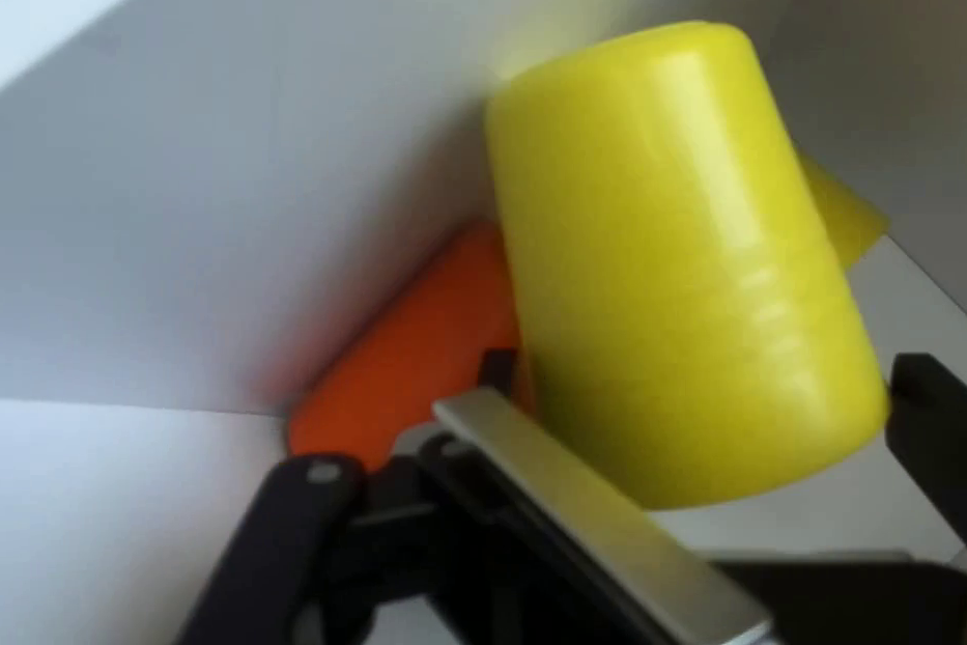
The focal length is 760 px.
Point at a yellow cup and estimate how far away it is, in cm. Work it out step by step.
Position in the image: (675, 260)
Opposite edges: (599, 44), (744, 497)
Span in the image = sqrt((744 - 599)^2 + (497 - 44)^2) = 476 px
Actual span: about 8.4 cm
Depth = focal length * actual span / span in the image = 760 * 8.4 / 476 = 13.4 cm
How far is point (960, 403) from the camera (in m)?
0.138
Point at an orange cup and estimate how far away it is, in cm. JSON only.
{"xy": [410, 356], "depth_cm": 18.8}
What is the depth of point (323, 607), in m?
0.081
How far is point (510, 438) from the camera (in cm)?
11.0
